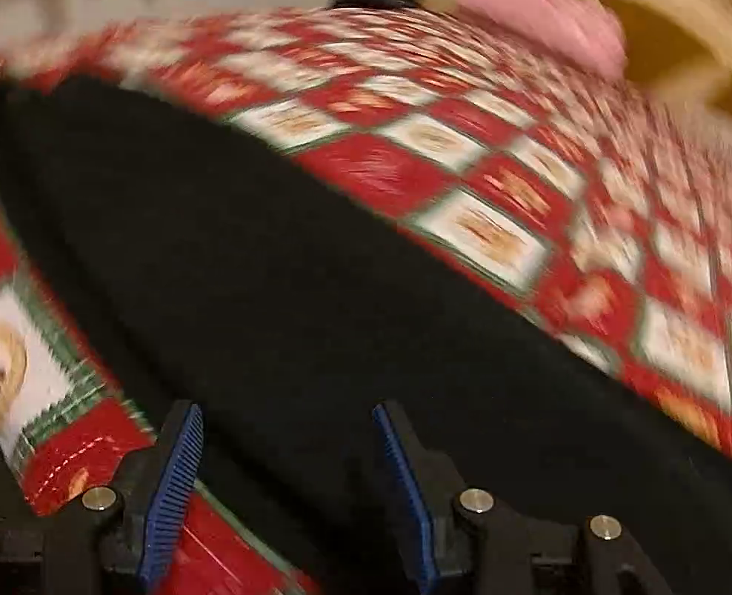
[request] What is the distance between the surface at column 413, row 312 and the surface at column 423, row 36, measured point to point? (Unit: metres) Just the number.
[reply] 0.873
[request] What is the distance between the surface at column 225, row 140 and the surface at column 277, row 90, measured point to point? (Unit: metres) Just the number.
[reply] 0.178
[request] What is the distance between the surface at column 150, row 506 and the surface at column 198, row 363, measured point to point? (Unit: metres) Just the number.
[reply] 0.083
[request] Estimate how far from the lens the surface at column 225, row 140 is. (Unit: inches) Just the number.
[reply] 10.1
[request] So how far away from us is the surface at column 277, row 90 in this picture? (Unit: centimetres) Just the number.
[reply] 40.2
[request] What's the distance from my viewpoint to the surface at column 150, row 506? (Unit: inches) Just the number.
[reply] 2.8
